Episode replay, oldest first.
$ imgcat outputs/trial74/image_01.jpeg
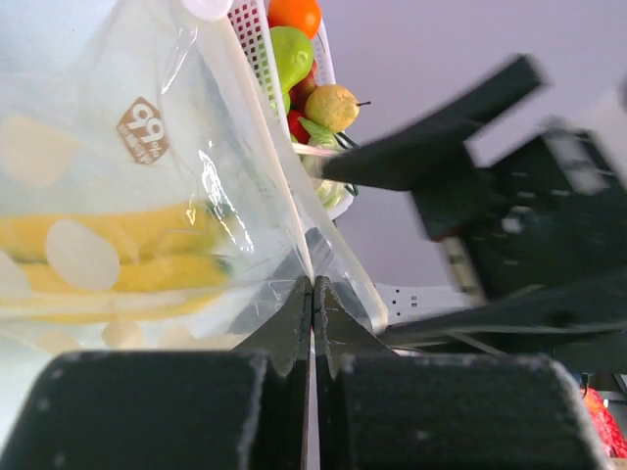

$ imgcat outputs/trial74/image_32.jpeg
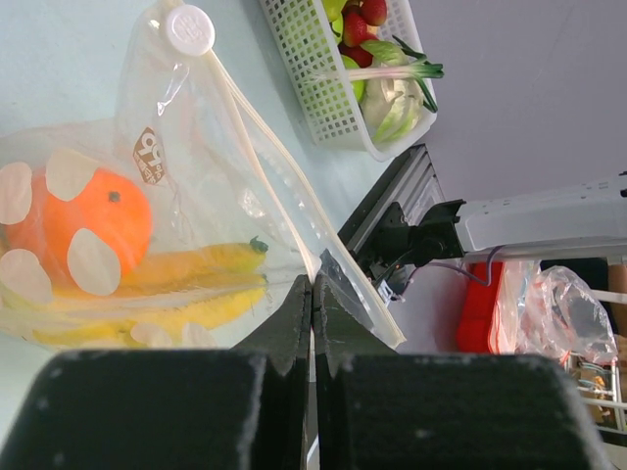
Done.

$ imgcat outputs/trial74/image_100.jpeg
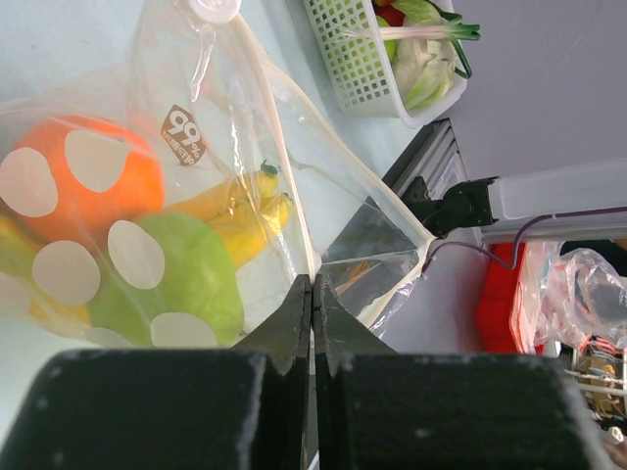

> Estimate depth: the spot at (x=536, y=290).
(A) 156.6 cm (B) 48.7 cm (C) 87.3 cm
(C) 87.3 cm
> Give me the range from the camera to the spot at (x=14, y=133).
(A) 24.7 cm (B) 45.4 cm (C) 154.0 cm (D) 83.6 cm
(A) 24.7 cm
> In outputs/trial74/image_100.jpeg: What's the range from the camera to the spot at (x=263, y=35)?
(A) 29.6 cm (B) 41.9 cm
(B) 41.9 cm
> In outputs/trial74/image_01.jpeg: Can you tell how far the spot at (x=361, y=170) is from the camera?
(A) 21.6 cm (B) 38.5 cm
(A) 21.6 cm
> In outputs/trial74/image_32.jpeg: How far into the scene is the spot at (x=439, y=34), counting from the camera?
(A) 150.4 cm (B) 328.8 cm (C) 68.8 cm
(C) 68.8 cm
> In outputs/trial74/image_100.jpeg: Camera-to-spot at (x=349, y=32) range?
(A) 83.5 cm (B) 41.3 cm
(B) 41.3 cm
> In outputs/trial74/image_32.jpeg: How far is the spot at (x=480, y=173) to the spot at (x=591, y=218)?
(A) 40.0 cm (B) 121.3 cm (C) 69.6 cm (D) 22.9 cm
(A) 40.0 cm
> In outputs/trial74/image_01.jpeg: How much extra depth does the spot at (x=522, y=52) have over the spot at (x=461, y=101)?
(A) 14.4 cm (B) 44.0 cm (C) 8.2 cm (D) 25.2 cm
(B) 44.0 cm
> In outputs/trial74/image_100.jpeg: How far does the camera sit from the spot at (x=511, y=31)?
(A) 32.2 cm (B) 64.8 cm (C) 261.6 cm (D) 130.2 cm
(B) 64.8 cm
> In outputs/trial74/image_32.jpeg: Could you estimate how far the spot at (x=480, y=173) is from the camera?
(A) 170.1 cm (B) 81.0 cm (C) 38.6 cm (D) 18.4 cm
(B) 81.0 cm
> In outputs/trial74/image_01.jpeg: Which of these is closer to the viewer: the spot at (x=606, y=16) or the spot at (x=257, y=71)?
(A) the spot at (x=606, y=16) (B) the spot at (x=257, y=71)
(B) the spot at (x=257, y=71)
